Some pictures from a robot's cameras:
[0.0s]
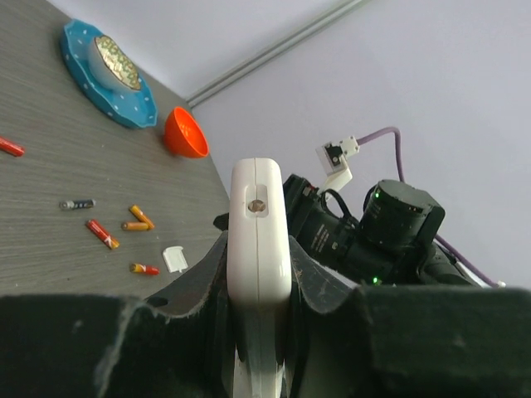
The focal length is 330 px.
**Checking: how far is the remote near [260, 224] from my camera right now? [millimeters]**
88 mm

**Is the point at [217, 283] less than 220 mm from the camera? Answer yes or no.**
yes

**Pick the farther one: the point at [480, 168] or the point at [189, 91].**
the point at [189, 91]

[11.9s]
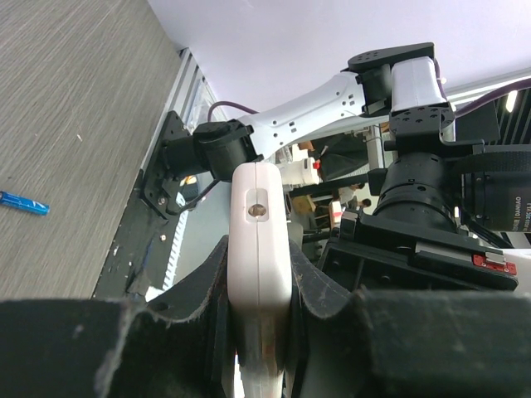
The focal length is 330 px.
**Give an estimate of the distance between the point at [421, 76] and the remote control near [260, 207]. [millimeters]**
408 mm

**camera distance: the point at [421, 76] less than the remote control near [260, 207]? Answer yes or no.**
no

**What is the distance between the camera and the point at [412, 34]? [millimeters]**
665 mm

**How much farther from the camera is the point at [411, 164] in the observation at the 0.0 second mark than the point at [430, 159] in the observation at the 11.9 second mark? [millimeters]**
521 mm

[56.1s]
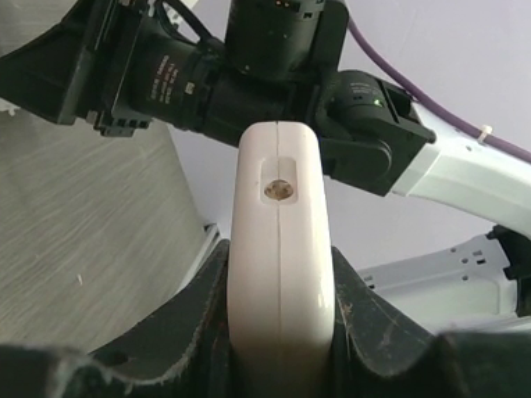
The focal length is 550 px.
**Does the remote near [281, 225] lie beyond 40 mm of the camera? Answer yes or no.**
yes

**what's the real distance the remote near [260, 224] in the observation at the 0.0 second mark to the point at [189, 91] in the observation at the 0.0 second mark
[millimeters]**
918 mm

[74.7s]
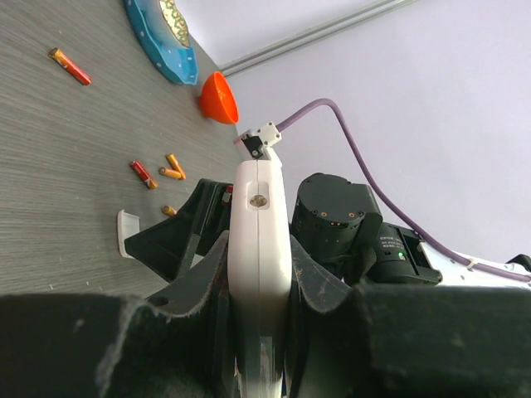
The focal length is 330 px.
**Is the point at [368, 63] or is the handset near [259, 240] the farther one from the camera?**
the point at [368, 63]

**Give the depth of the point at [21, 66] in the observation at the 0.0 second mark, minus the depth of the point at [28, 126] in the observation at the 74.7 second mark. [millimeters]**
119 mm

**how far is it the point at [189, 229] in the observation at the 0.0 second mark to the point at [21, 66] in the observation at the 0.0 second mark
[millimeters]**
328 mm

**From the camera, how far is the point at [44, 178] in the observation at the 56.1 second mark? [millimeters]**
430 mm

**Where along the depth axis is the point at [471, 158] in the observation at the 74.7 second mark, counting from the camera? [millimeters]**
797 mm

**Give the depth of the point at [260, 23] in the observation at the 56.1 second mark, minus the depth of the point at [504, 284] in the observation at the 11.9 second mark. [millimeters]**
141 mm

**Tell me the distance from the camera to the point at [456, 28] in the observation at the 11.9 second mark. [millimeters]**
652 mm

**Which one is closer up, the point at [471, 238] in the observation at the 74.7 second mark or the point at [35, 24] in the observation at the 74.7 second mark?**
the point at [35, 24] in the observation at the 74.7 second mark

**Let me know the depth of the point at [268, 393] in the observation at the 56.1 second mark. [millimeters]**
83 mm

